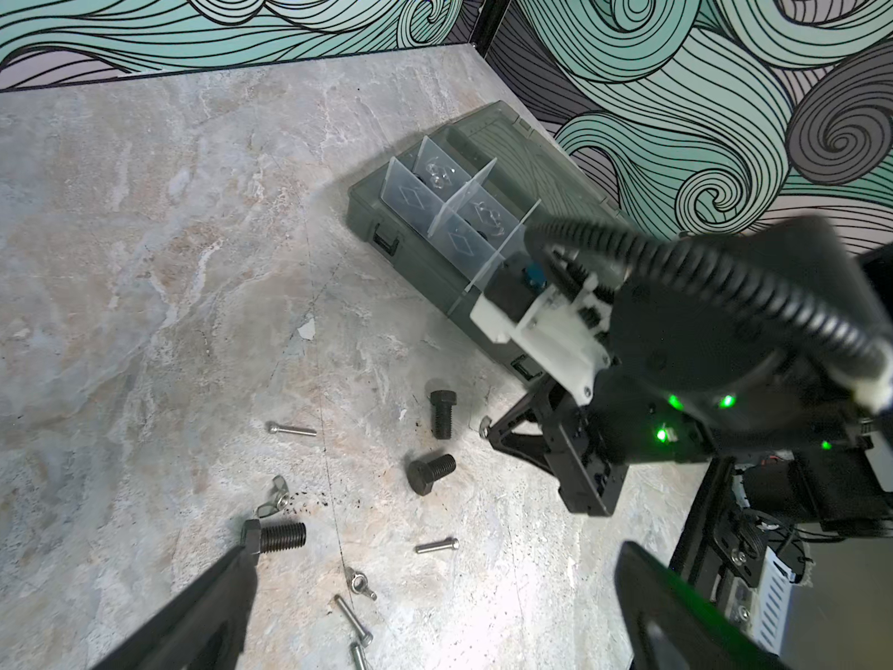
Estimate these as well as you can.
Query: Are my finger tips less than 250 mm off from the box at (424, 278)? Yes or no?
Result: No.
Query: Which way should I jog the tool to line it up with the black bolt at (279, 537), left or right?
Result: left
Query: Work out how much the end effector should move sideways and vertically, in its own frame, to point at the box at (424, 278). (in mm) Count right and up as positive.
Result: -14, -37
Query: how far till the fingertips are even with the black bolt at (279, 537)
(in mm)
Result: 112
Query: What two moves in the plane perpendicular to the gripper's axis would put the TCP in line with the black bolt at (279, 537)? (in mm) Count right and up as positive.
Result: -108, -141
